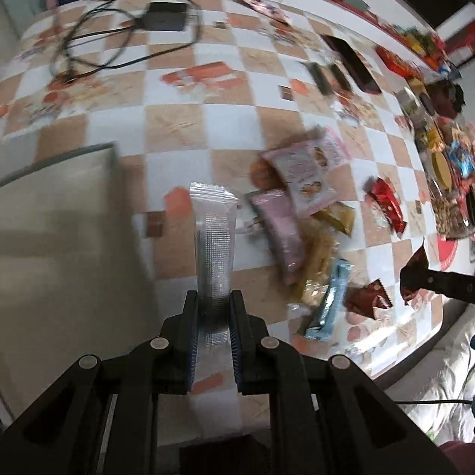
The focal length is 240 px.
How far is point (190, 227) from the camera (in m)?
0.23
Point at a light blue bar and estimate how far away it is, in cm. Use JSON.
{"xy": [331, 296], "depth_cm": 24.0}
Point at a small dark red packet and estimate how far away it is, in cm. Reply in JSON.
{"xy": [369, 297], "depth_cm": 23.8}
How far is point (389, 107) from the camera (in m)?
0.33
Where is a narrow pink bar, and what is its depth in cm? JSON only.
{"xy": [279, 230], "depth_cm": 24.2}
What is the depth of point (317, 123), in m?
0.28
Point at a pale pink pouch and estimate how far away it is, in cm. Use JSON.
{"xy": [306, 174], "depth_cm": 23.7}
